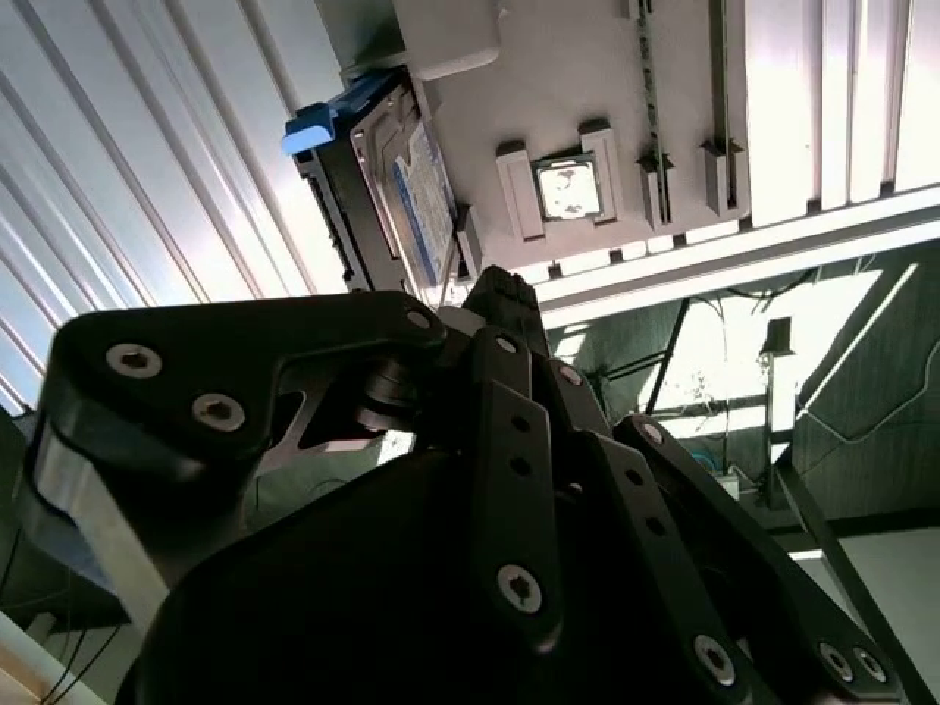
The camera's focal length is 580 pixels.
**Question:** I'm curious how wide the processor chip seen at [566, 179] is. In centimetres, please. Leave out the unit.
**Answer:** 3.2

**Question:** What distance is the processor chip seen at [566, 179] from the camera at, in centimetres? Leave out the unit.
**Answer:** 33.3

